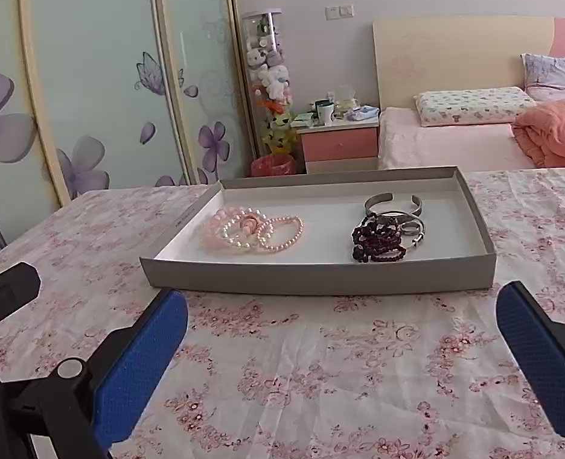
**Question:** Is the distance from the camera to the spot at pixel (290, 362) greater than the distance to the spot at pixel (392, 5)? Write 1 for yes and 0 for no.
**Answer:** 0

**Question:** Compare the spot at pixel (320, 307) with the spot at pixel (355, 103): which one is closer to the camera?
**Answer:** Looks like the spot at pixel (320, 307).

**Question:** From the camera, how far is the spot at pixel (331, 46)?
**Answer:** The camera is 2.10 metres from the spot at pixel (331, 46).

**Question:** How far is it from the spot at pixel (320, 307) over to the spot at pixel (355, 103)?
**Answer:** 2.02 metres

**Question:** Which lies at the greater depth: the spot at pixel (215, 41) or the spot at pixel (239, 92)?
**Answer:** Farther: the spot at pixel (239, 92)

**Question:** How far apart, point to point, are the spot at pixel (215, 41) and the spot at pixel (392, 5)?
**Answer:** It's about 1.09 metres.

